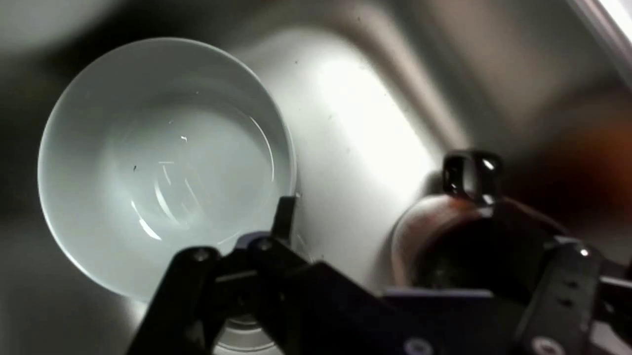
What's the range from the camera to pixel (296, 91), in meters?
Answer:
Looks like 0.308 m.
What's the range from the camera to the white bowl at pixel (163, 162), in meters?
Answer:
Looks like 0.309 m.
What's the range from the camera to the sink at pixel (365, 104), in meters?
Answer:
Looks like 0.301 m.
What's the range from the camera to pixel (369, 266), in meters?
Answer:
Looks like 0.296 m.
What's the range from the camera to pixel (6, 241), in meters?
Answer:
Looks like 0.264 m.
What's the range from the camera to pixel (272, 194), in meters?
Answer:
Looks like 0.296 m.
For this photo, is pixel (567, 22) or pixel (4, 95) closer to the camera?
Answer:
Pixel (567, 22), I think.
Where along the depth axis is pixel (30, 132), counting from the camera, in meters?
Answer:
Approximately 0.270 m.
